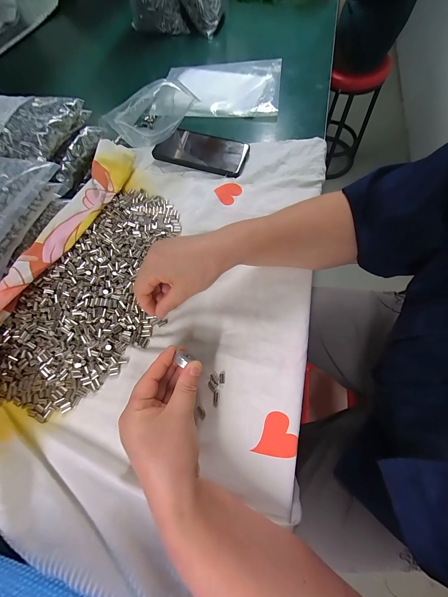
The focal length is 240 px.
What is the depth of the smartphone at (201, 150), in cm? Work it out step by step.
Edges: (156, 145), (244, 164)
Actual size across the view: about 16.1 cm
Size in pixels = sqrt((244 - 156)^2 + (164 - 145)^2) = 90 px
Depth = focal length * actual size / size in pixels = 240 * 16.1 / 90 = 42.9 cm
